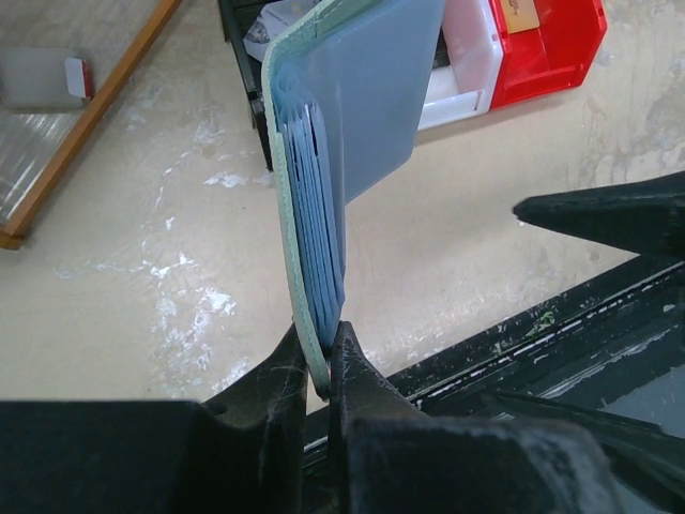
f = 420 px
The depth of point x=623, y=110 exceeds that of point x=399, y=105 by 34.9 cm.
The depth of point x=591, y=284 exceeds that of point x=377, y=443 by 47.6 cm.
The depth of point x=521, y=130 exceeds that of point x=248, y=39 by 6.6 cm.
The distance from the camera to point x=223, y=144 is 42.0 cm.
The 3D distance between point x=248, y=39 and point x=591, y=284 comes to 48.1 cm.
